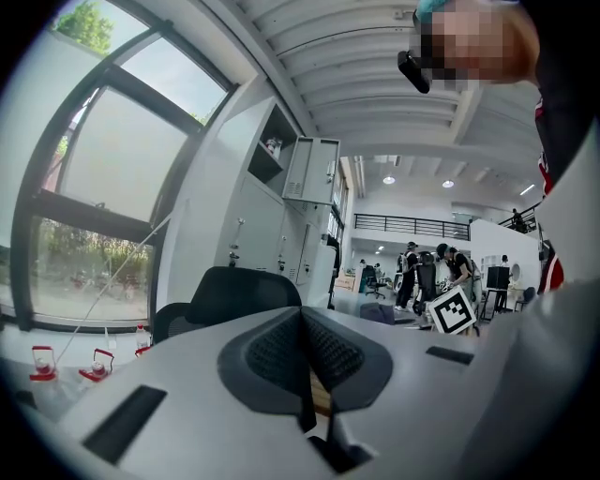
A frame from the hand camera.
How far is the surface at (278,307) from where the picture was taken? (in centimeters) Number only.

46.0

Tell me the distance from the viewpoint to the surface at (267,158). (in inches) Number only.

27.4

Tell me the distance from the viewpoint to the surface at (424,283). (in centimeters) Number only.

162.7

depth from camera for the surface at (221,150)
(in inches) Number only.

23.1

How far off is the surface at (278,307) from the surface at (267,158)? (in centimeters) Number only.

71.0

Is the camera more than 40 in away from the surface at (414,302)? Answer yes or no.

yes

